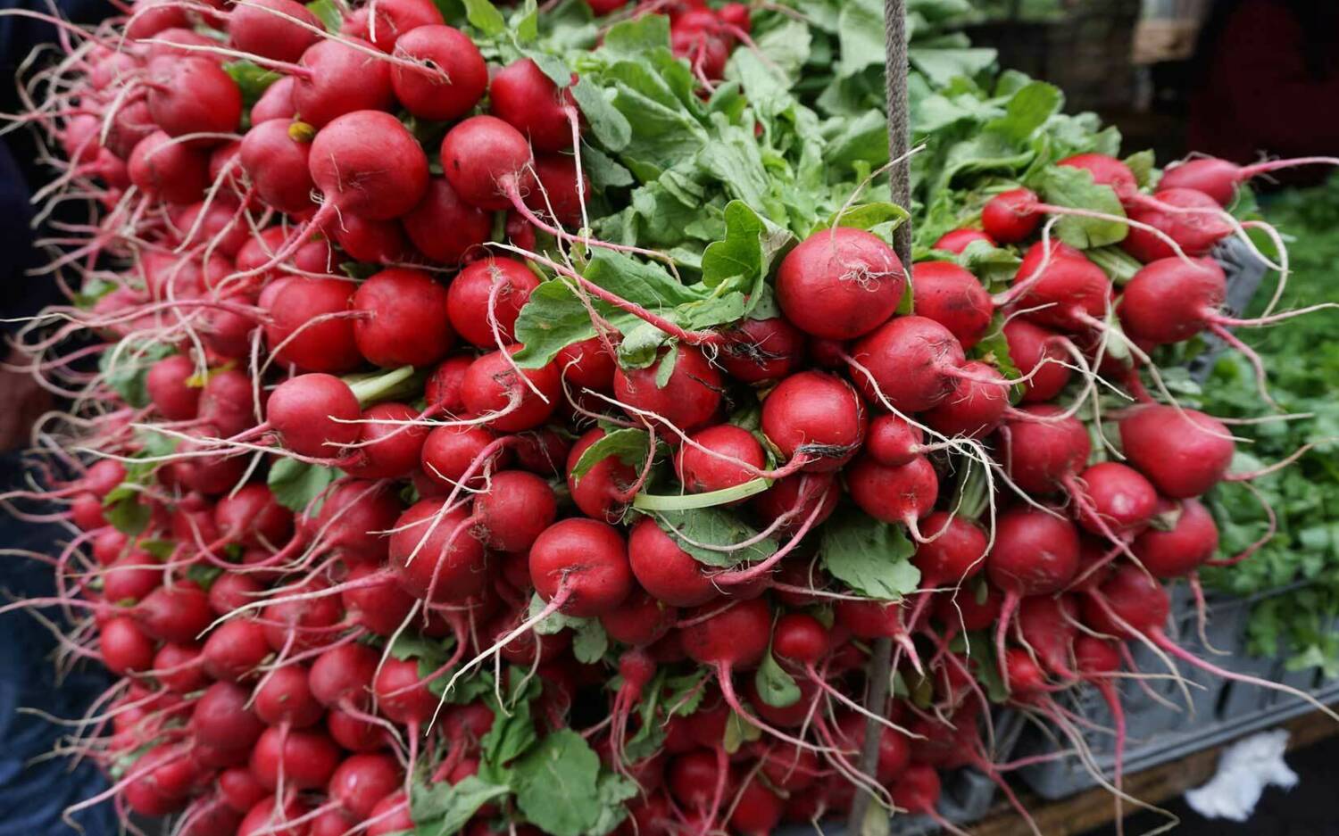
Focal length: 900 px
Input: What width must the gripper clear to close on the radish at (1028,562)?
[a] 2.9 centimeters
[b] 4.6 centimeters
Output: a
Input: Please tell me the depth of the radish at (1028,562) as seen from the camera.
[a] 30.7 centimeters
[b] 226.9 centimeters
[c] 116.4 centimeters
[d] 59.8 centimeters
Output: a
